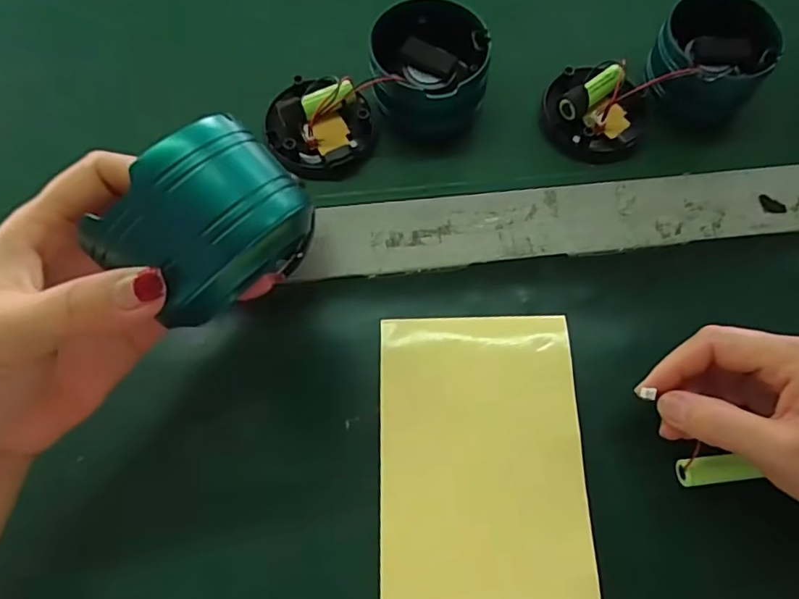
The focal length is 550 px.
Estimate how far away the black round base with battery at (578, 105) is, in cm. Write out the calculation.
Endpoints: (540, 113), (646, 114)
Real size ≈ 7.0 cm
Size in the image = √((646 - 540)² + (114 - 113)²) = 106 px
Distance = focal length · real size / size in the image = 550 · 7.0 / 106 = 36.3 cm
